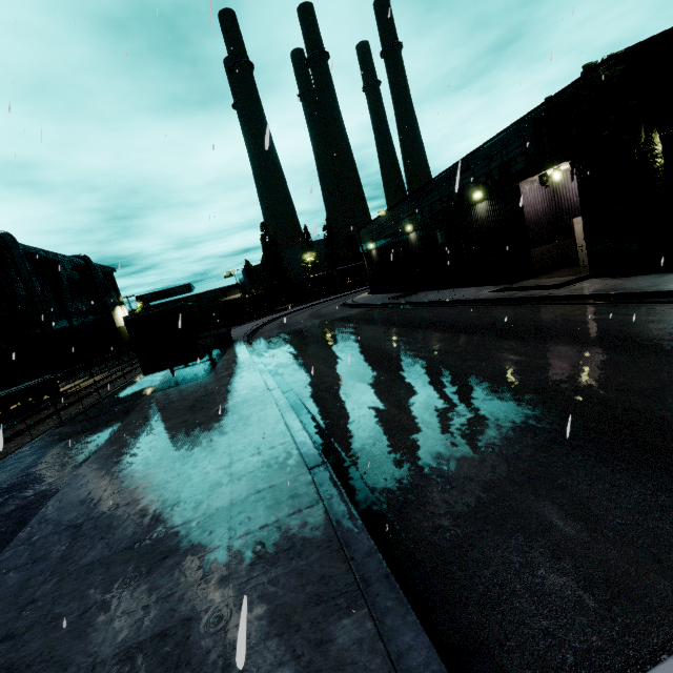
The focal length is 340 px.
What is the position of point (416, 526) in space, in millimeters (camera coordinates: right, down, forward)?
(978, 2307, 4090)

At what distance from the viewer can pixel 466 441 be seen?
559cm

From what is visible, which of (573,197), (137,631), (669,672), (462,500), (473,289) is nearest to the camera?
(669,672)

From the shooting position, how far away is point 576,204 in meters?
16.8

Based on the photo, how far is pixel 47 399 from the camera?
23203mm

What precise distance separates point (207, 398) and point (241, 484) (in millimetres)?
7151

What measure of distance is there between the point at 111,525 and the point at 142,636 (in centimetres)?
275

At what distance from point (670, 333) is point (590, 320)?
8.25 ft

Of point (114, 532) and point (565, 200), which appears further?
point (565, 200)

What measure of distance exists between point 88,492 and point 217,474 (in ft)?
9.96

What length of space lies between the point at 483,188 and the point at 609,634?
21.3m

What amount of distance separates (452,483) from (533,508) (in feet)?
3.38

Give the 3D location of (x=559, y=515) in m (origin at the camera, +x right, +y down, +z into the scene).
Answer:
(2.46, 1.97, 3.70)

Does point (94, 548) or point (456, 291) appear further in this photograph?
point (456, 291)

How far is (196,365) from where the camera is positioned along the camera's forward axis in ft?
69.8

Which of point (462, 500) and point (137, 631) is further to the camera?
point (462, 500)

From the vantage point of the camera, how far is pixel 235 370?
15930 millimetres

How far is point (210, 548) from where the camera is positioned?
4.27m

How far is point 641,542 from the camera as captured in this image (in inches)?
125

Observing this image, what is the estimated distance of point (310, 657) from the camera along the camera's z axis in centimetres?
270

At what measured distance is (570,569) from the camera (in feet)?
10.2

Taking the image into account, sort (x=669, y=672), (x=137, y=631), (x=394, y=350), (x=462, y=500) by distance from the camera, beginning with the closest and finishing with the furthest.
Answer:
(x=669, y=672) < (x=137, y=631) < (x=462, y=500) < (x=394, y=350)

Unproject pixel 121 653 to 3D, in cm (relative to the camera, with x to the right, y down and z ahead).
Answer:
(-203, 299, 318)
